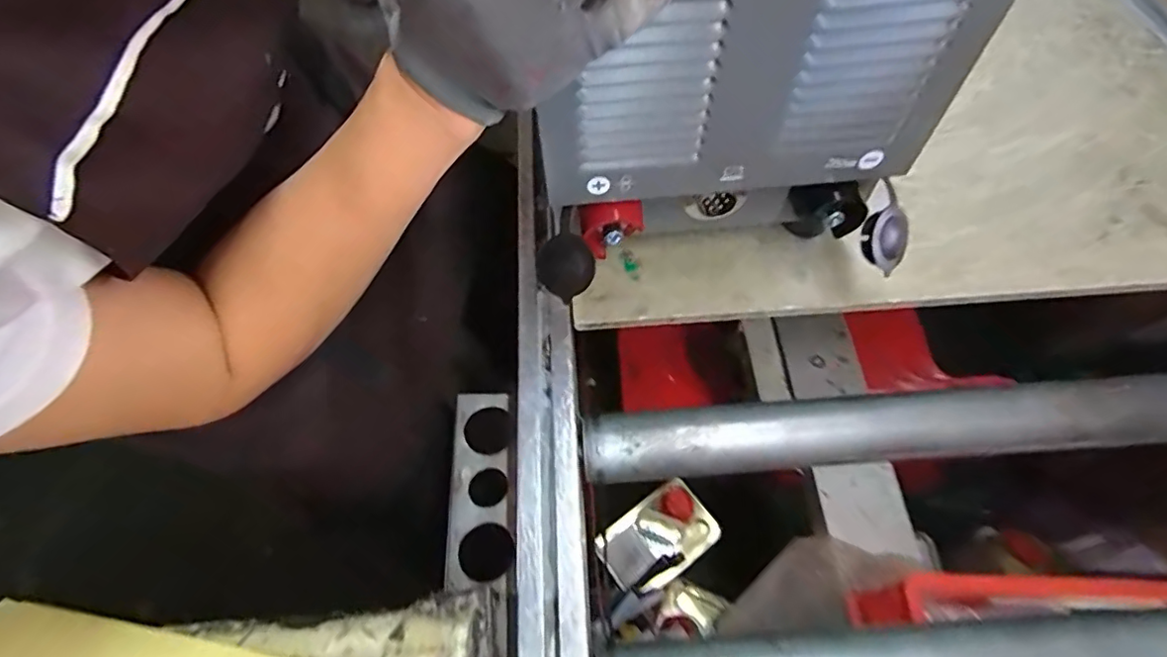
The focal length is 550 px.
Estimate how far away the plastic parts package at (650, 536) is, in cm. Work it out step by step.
Edges: (611, 577), (703, 504)
Real size ≈ 16.7 cm
Size in pixels = √((703 − 611)² + (577 − 504)²) = 117 px
Distance = focal length × real size ÷ size in pixels = 550 × 16.7 ÷ 117 = 78.5 cm
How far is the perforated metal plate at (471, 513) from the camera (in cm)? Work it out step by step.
Edges: (486, 393), (474, 585)
Real size ≈ 14.3 cm
Size in pixels = √((486 − 474)² + (585 − 393)²) = 192 px
Distance = focal length × real size ÷ size in pixels = 550 × 14.3 ÷ 192 = 41.0 cm
